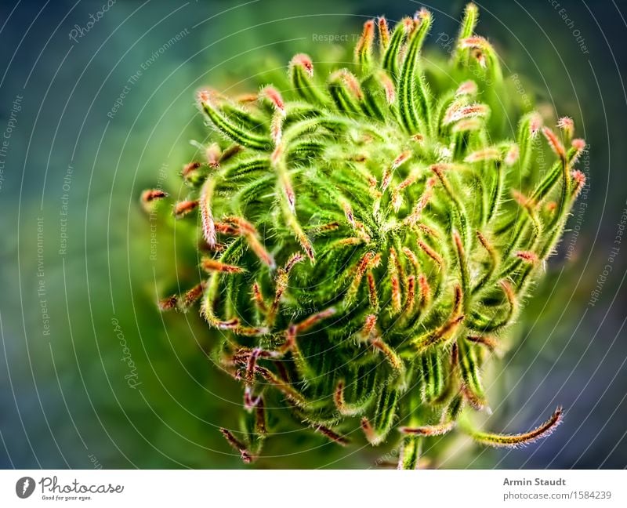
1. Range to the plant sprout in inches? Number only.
3
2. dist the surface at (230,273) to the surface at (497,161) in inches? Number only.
1
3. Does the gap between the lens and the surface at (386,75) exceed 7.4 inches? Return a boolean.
False
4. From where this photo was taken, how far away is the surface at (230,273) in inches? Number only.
3
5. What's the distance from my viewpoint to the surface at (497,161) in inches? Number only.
3
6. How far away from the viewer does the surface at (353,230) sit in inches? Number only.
3
